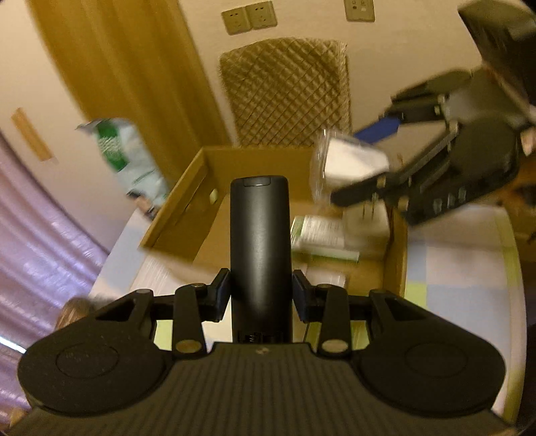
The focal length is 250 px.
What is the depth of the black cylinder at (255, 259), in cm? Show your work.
True span ≈ 3.7 cm
Edges: (230, 260), (290, 259)
Span in pixels = √((290 - 230)² + (260 - 259)²) = 60 px
Depth = focal length × true span / span in pixels = 250 × 3.7 / 60 = 15.4 cm
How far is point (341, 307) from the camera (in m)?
0.08
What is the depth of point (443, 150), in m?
0.12
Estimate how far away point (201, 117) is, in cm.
81.9
